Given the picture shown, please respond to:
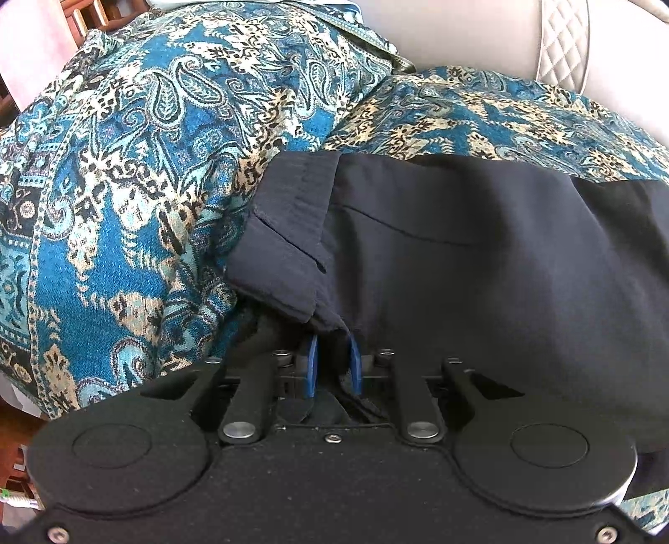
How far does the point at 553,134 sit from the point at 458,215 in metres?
0.212

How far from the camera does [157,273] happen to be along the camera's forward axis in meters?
0.165

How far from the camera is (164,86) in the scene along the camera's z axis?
7.38 inches

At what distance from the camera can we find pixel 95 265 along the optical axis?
5.47 inches

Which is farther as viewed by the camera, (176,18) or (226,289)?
(176,18)

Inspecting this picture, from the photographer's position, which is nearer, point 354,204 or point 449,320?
point 449,320

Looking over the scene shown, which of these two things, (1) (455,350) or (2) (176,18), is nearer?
(1) (455,350)

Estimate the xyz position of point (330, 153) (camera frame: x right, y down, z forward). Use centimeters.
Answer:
(0.0, -7.2, 19.4)

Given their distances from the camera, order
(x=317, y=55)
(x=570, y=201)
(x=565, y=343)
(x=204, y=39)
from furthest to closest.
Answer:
(x=317, y=55) → (x=204, y=39) → (x=570, y=201) → (x=565, y=343)

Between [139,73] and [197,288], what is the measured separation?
18.8cm

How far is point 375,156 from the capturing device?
0.619 ft

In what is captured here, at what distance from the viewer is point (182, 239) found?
0.180 meters

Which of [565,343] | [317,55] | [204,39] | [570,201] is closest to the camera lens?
[565,343]

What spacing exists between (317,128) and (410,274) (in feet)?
0.615

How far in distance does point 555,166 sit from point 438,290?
19.0 centimetres

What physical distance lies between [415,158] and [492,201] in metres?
0.059

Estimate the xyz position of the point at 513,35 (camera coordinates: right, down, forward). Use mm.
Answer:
(257, -322, 291)

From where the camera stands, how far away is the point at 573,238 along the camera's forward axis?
0.146 meters

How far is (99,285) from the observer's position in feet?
0.455

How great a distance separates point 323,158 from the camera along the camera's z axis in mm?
191

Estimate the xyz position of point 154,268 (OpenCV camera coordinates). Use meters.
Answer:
(-0.104, 0.002, 0.164)

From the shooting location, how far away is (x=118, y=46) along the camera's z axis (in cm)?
18.9

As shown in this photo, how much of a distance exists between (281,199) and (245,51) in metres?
0.186
